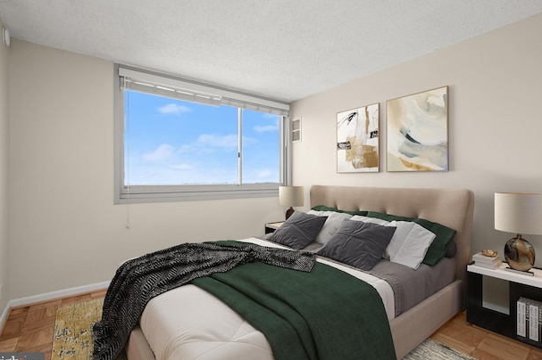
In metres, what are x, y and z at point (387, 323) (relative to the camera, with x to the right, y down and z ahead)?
(0.70, 0.87, 1.67)

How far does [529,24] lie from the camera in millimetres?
2291

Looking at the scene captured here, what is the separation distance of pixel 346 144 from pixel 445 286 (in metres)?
2.00

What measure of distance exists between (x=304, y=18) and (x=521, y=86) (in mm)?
1884

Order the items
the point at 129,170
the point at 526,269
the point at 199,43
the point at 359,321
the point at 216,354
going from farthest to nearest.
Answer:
1. the point at 129,170
2. the point at 199,43
3. the point at 526,269
4. the point at 359,321
5. the point at 216,354

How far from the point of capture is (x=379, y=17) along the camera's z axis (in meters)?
2.27

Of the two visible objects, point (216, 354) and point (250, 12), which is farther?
point (250, 12)

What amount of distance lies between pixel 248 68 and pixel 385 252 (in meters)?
2.47

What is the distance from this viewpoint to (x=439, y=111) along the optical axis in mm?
2807

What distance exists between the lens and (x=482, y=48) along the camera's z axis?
2.55 m

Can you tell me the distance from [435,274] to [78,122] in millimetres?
3710

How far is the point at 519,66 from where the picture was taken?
2.34 m

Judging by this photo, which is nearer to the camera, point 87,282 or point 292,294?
point 292,294

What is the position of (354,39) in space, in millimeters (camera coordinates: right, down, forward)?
(782, -1312, 2616)

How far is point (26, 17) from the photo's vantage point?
2293 mm

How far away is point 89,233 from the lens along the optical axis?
3.01m

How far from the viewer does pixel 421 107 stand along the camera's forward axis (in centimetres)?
295

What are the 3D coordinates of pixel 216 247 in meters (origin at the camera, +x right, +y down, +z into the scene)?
(-0.49, 0.61, 2.49)

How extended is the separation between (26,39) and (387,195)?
3.95m

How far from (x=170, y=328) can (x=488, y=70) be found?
126 inches

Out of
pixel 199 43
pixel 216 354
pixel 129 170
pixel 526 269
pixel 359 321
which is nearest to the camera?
pixel 216 354

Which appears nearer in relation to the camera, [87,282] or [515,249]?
[515,249]

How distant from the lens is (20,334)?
2.18m
